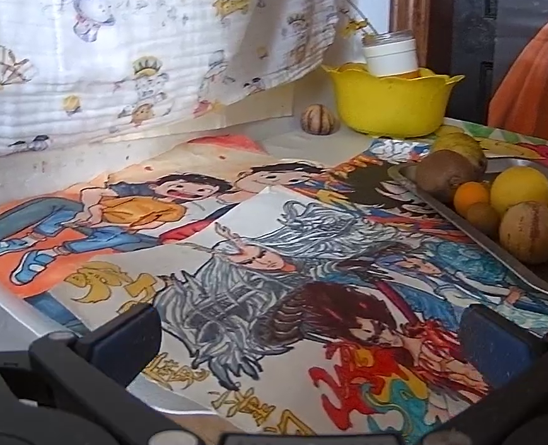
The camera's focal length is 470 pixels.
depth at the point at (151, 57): 384 mm
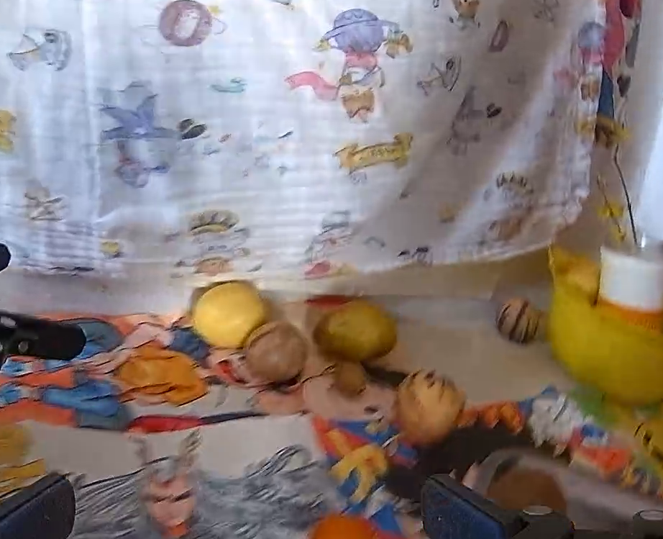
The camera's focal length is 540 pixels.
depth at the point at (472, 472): 367 mm
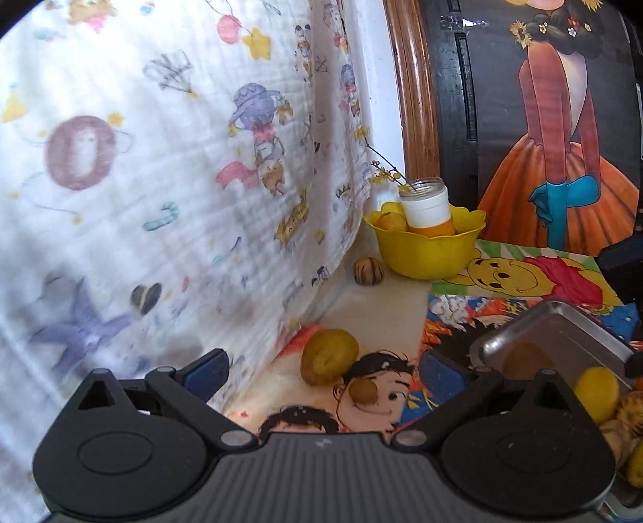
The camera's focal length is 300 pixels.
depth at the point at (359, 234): 533 mm
